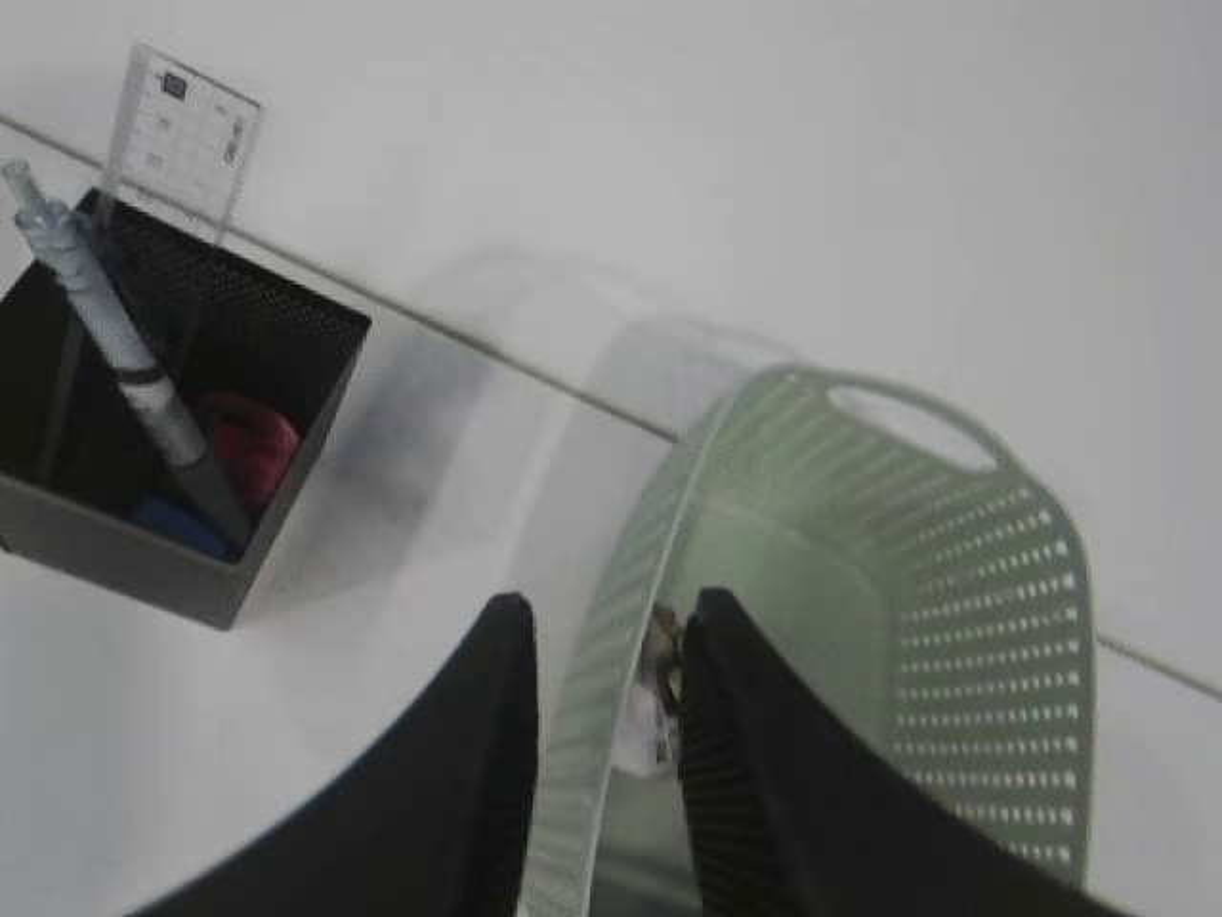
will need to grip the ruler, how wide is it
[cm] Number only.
3.0
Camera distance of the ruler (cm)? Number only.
21.4
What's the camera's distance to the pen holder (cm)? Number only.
20.7
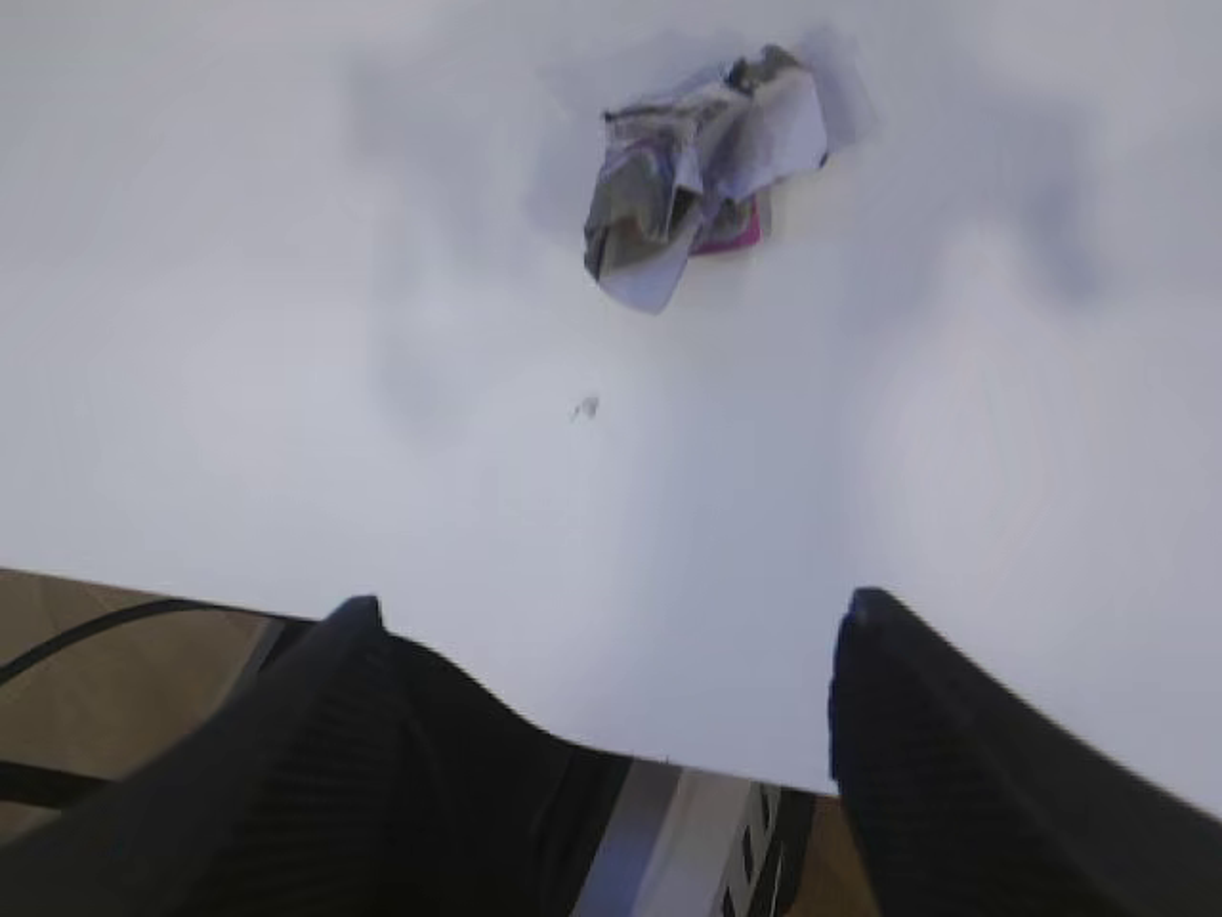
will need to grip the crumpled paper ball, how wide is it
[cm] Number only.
3.9
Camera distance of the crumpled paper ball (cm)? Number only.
18.2
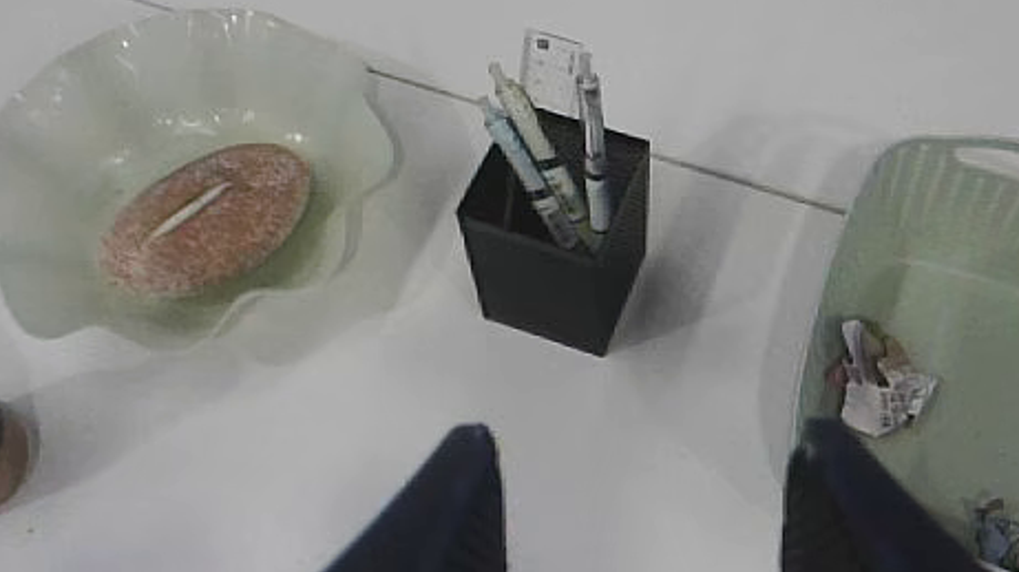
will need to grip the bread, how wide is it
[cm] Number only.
6.3
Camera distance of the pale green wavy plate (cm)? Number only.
61.8
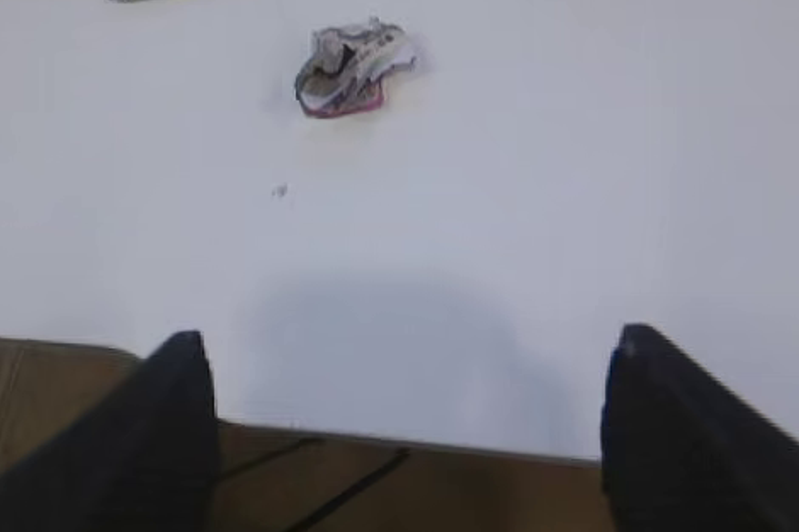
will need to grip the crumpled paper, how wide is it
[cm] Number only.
3.8
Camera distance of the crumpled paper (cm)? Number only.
35.4
